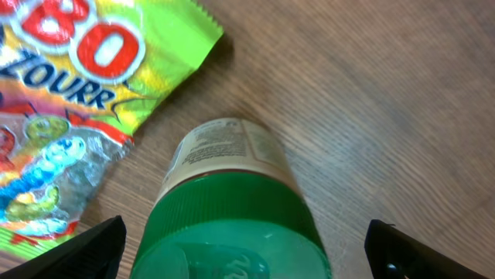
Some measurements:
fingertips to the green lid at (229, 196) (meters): 0.025
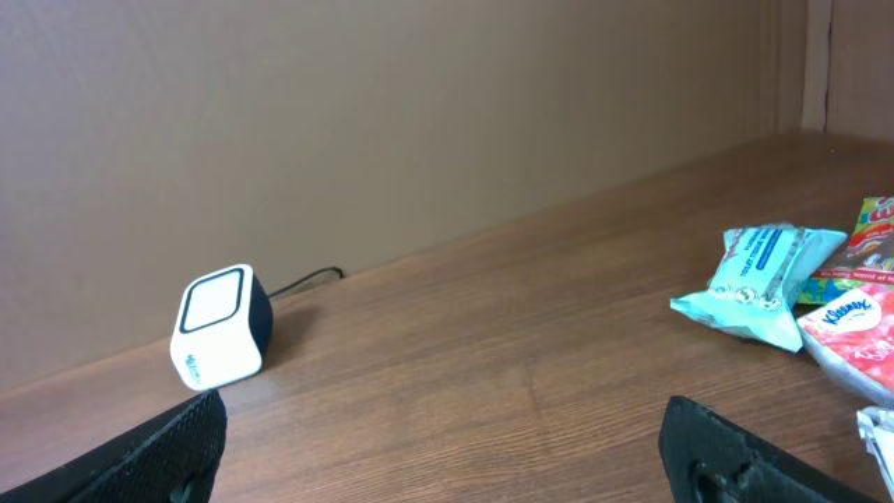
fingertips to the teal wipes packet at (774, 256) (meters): 0.338
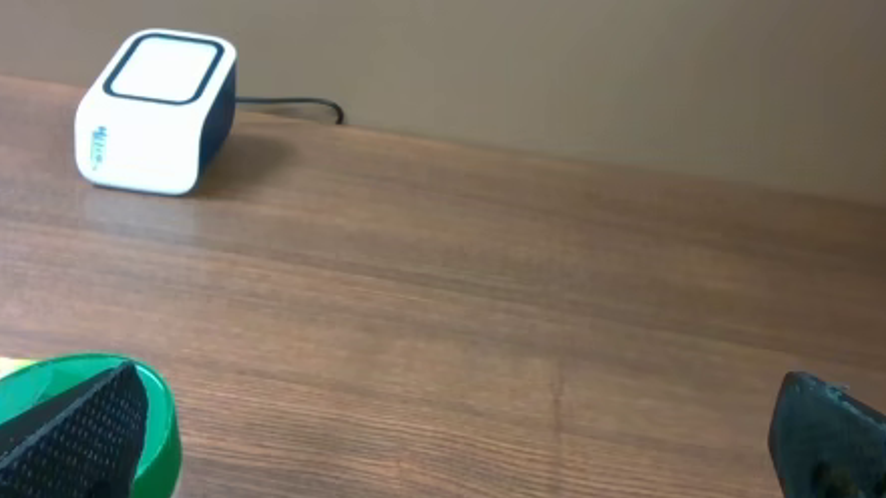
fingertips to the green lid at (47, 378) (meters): 0.178
